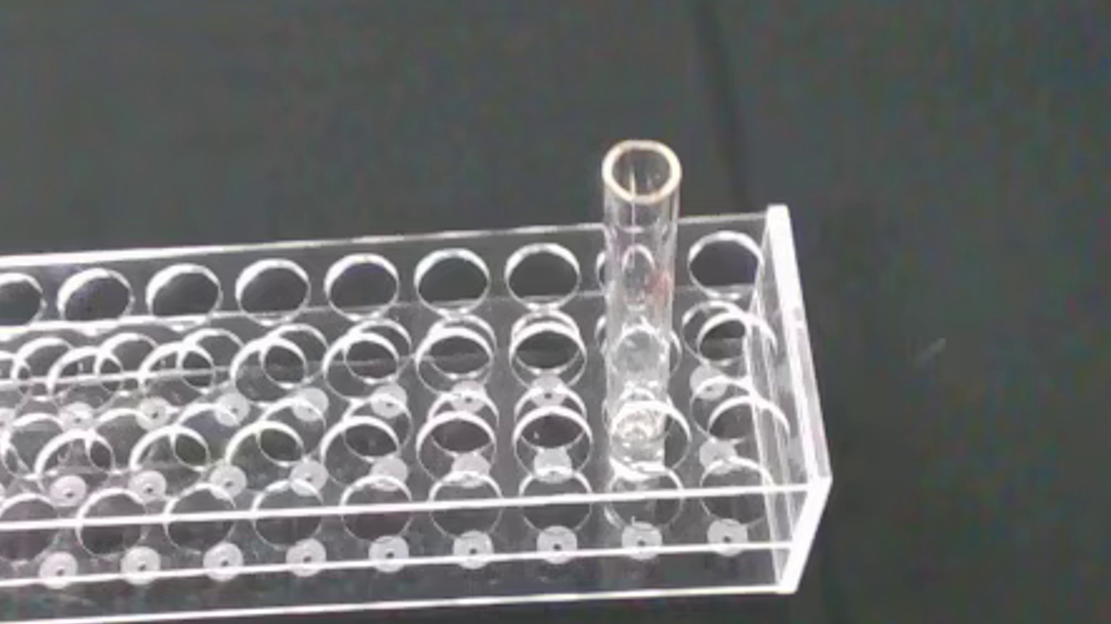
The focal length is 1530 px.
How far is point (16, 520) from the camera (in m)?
0.435
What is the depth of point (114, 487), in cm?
43.6
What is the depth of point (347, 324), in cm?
40.0
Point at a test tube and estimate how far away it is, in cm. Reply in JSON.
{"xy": [638, 169], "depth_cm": 32.4}
